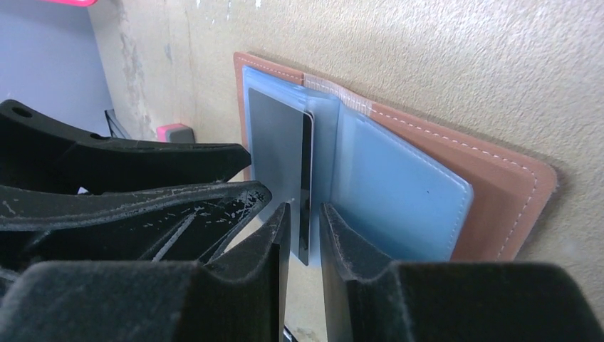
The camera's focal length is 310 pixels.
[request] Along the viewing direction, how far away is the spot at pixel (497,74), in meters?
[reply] Somewhere near 0.085m.
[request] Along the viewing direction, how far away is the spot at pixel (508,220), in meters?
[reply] Somewhere near 0.094m.
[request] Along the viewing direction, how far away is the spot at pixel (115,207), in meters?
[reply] Somewhere near 0.120m.
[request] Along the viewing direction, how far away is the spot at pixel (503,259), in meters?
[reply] Somewhere near 0.098m.
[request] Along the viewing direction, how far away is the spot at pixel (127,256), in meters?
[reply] Somewhere near 0.134m.
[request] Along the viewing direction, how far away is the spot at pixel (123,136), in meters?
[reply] Somewhere near 0.552m.
